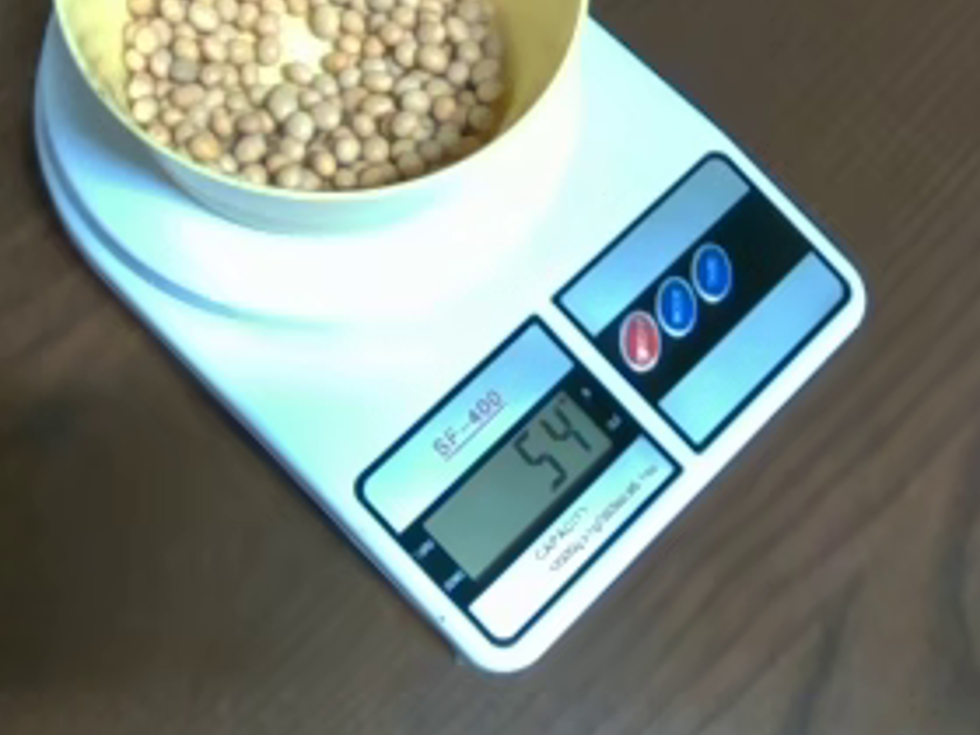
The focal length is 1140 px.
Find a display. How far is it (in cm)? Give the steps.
Pixel: (544, 460)
Edge pixels: (450, 554), (586, 417)
Span in pixels = sqrt((586 - 450)^2 + (554 - 417)^2) = 193 px
Real span: about 5.0 cm
Distance from the camera = focal length * real span / span in pixels = 1140 * 5.0 / 193 = 29.5 cm
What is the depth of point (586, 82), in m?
0.314
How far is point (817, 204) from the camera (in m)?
0.333
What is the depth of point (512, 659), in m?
0.274
